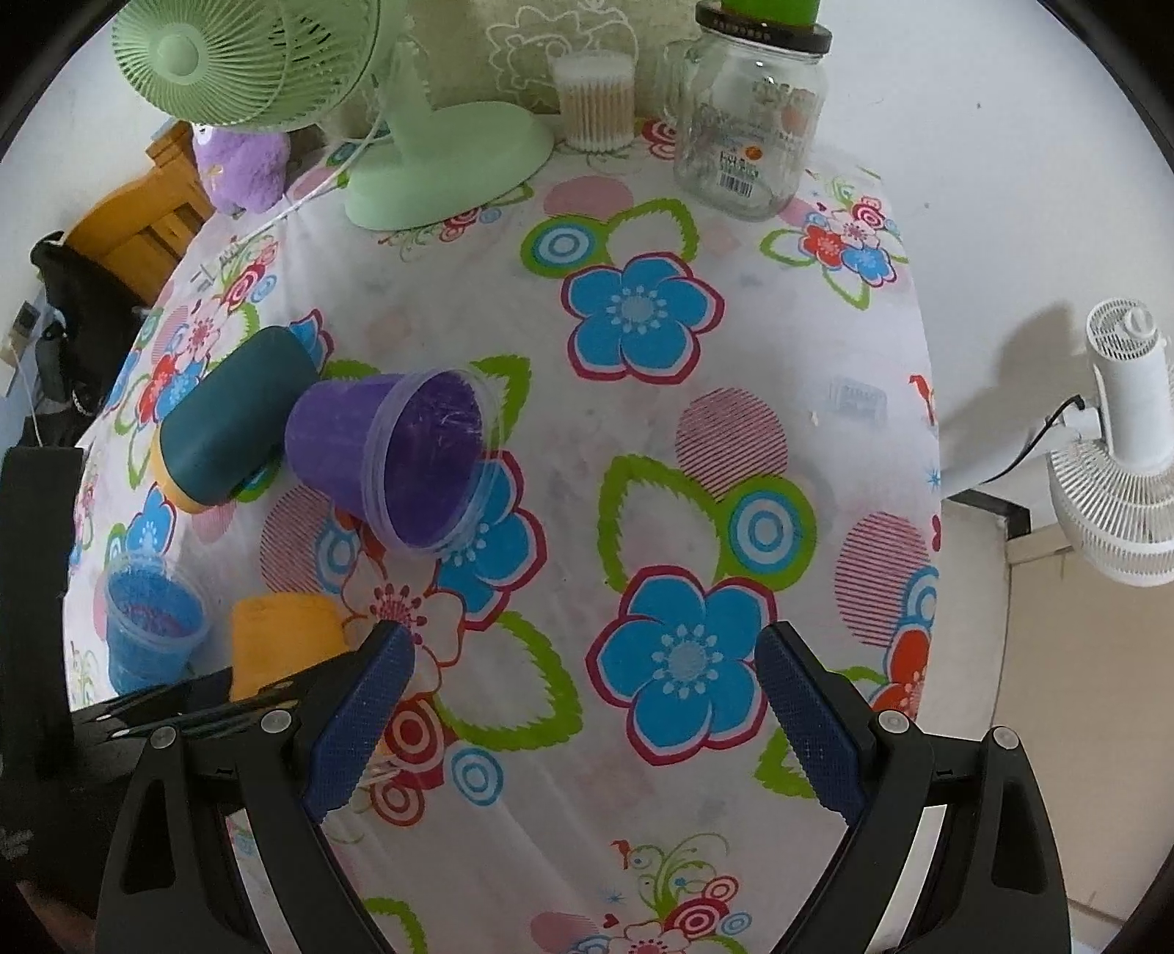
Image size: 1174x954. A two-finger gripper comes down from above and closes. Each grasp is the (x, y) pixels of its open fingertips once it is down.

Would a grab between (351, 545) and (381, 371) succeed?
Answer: Yes

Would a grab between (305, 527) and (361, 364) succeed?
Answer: Yes

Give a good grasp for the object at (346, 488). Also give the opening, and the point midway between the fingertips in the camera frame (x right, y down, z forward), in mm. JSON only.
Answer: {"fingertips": [[329, 539], [413, 360]], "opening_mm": 84, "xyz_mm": [-89, -23, 172]}

